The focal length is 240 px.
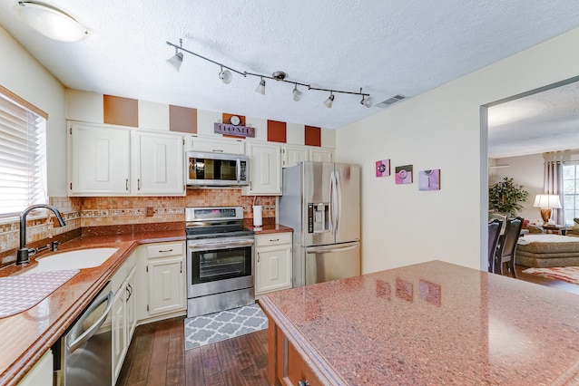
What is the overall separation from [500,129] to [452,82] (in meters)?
2.32

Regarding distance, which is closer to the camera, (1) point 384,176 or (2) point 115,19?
(2) point 115,19

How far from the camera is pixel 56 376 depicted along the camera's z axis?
86cm

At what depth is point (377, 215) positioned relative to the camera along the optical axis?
9.89ft

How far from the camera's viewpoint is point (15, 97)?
1544 mm

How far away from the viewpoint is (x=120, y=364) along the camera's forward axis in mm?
1622

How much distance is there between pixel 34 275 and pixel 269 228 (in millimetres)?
2111

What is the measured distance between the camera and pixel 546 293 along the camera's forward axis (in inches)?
42.2

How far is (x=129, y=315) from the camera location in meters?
1.95

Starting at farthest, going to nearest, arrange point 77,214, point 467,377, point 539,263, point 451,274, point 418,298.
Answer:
1. point 539,263
2. point 77,214
3. point 451,274
4. point 418,298
5. point 467,377

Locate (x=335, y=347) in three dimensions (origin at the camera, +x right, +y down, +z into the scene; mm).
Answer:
(133, 448, 691)

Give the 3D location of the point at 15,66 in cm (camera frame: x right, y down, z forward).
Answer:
(-179, -83, 157)

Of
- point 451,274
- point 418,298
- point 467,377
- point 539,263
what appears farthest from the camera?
point 539,263

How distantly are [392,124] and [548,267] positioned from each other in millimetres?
3948

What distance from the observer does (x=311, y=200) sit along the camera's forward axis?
2.93 metres

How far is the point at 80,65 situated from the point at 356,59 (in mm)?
2197

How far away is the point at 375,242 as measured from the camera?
3.06 metres

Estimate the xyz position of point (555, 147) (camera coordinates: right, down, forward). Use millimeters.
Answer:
(5802, -998, 5207)

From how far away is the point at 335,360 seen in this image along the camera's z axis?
2.08 feet

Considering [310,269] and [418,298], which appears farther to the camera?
[310,269]

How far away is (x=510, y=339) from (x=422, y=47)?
5.90ft

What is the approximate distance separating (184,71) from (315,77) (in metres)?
1.12

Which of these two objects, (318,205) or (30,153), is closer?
(30,153)
